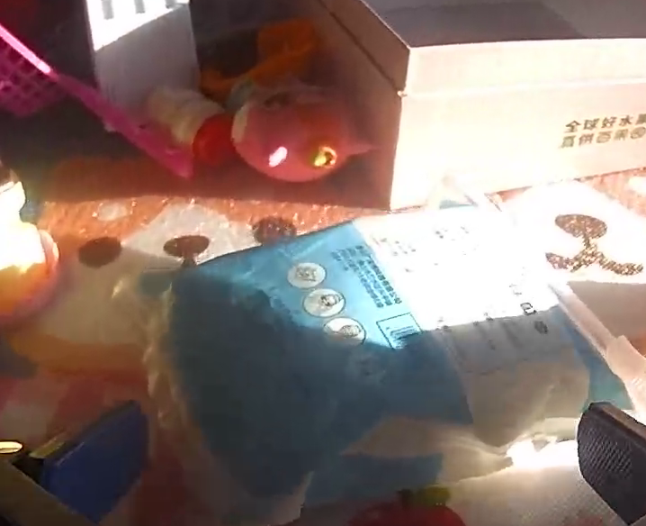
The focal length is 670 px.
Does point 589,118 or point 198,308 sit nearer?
point 198,308

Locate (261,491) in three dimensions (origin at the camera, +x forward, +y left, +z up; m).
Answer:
(0.137, 0.013, -0.049)

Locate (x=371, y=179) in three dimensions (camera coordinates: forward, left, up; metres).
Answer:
(0.271, -0.019, 0.034)

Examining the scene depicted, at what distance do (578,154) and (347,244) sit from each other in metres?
0.15

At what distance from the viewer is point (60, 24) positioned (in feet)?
0.96

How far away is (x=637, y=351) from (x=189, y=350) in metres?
0.14

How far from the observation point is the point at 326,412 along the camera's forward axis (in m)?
0.14

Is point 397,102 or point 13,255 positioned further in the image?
point 397,102

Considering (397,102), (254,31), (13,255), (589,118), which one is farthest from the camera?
(254,31)

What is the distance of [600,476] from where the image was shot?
4.59 inches

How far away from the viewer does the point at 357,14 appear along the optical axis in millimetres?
254

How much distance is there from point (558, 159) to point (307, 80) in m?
0.12

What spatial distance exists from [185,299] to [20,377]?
70 millimetres

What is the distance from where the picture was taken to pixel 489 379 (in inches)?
5.66

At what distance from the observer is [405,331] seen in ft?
0.49

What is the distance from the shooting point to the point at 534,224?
255mm

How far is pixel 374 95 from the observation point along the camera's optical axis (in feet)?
0.81

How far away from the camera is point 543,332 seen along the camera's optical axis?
15.1 cm

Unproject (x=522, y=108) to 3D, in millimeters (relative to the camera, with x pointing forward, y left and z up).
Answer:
(245, -76, 59)

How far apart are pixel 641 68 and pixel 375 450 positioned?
0.672 ft

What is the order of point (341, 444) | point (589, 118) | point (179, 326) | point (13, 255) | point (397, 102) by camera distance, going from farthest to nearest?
point (589, 118) → point (397, 102) → point (13, 255) → point (179, 326) → point (341, 444)

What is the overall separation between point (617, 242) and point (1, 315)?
228 millimetres

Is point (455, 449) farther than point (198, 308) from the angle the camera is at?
No
